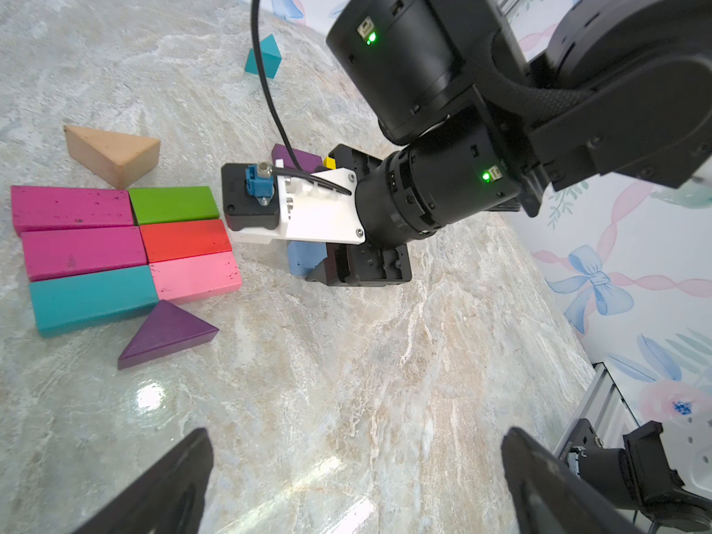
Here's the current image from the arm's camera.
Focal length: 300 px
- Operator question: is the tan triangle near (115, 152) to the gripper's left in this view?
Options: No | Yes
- Yes
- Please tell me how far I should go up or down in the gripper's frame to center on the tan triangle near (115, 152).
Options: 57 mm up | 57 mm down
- 57 mm up
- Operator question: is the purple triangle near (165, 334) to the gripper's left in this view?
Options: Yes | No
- Yes
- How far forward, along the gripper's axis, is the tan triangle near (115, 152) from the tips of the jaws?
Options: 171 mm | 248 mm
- 171 mm
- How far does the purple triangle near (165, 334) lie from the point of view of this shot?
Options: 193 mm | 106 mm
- 193 mm
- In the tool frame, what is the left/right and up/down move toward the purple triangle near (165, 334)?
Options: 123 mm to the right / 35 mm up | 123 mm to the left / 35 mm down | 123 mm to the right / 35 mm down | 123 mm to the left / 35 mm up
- 123 mm to the left / 35 mm down
